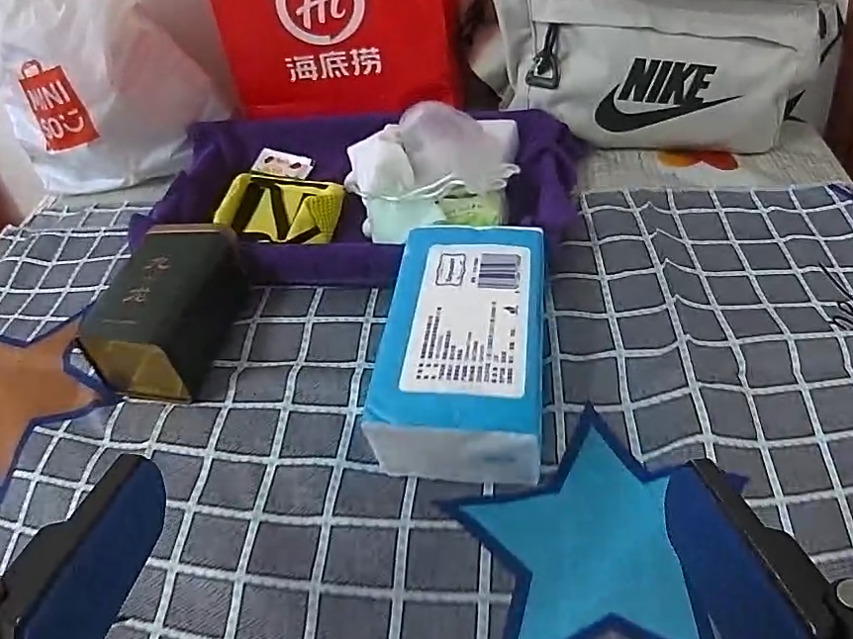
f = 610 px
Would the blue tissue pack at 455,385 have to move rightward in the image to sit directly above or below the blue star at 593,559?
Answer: Yes
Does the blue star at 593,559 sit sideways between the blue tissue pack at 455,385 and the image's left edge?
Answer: No
